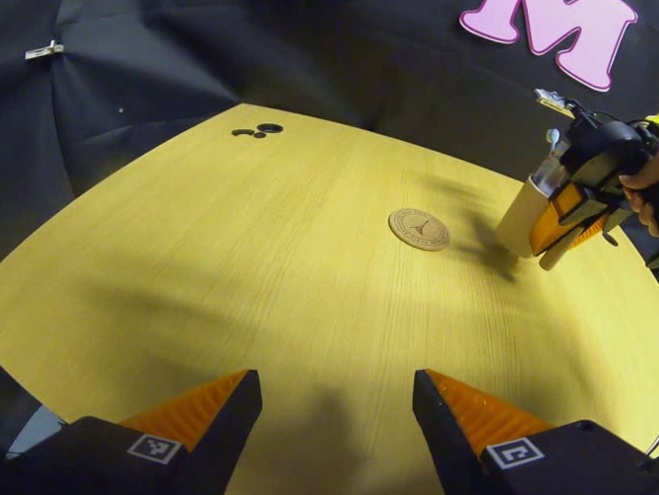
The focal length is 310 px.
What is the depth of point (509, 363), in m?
0.283
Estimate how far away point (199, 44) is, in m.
0.518
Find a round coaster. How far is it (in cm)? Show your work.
Pixel: (416, 227)
Opposite edges: (390, 214), (447, 243)
Span in pixels = sqrt((447 - 390)**2 + (243 - 214)**2) = 64 px
Actual span ~ 9.5 cm
Distance = focal length * actual span / span in pixels = 310 * 9.5 / 64 = 46.0 cm
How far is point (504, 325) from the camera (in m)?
0.326
